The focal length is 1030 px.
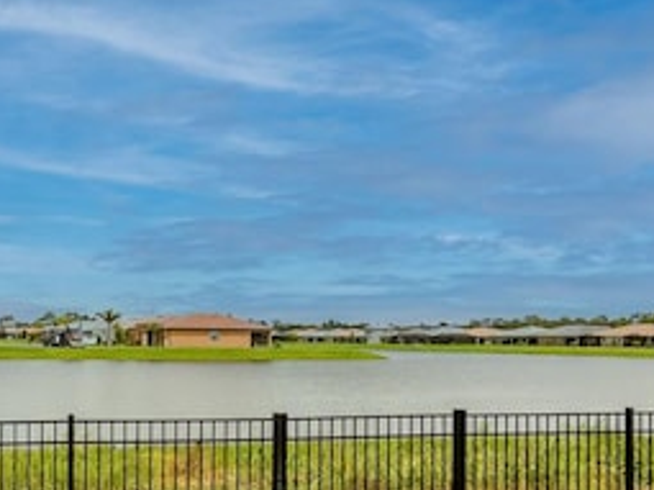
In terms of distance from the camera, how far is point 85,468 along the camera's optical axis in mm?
16824

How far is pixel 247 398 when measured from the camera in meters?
38.9

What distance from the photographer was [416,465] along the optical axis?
64.4 feet

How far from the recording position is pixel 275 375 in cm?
5502

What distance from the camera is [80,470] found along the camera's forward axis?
17207 millimetres

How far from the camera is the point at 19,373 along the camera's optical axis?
179 ft

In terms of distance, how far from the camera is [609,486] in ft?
55.4

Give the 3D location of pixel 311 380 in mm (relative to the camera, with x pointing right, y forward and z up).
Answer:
(-874, 49864, -6534)

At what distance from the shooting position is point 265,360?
76.5 metres

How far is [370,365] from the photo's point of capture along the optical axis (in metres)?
69.9
